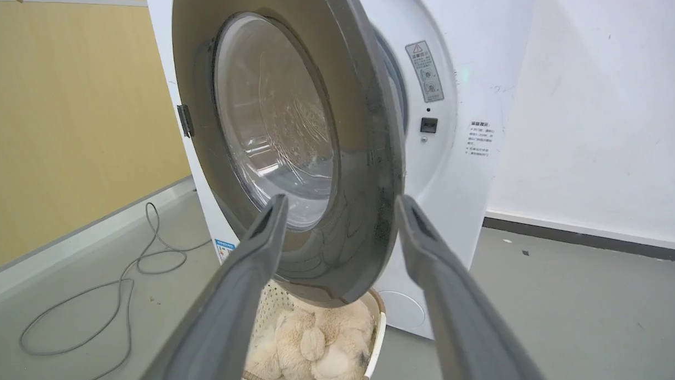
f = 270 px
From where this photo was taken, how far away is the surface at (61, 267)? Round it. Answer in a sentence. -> The depth of the surface at (61, 267) is 84 centimeters.
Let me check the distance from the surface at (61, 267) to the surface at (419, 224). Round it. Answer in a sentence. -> A string stretched from the surface at (61, 267) to the surface at (419, 224) would measure 121 centimeters.
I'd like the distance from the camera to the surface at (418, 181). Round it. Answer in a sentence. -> The distance between the lens and the surface at (418, 181) is 44 centimeters.
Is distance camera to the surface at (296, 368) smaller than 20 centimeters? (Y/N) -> N.
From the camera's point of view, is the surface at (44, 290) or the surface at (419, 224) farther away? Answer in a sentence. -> Ranking the surface at (419, 224) and the surface at (44, 290) by depth, the farther comes out as the surface at (44, 290).
